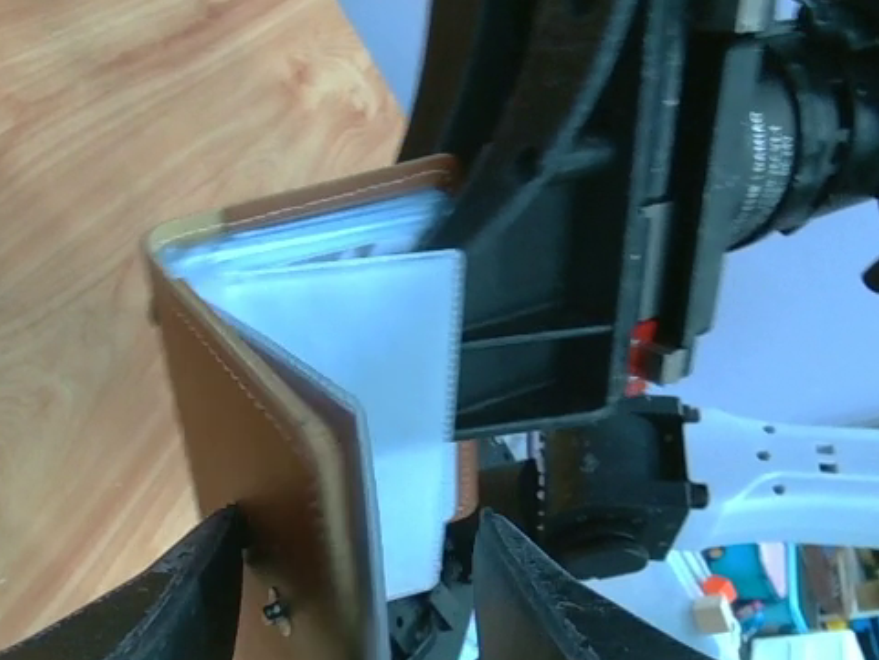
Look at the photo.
Q: Which vertical line of a 3x3 composition grid lies farther from the card holder located at column 306, row 317: left or right?
A: right
Q: Which side of the image centre has room free of the leather cover located at column 269, row 428, left or right?
A: right
Q: If the leather cover located at column 269, row 428 were shoved to the right across the picture, would it head toward the middle or the edge?
A: the middle
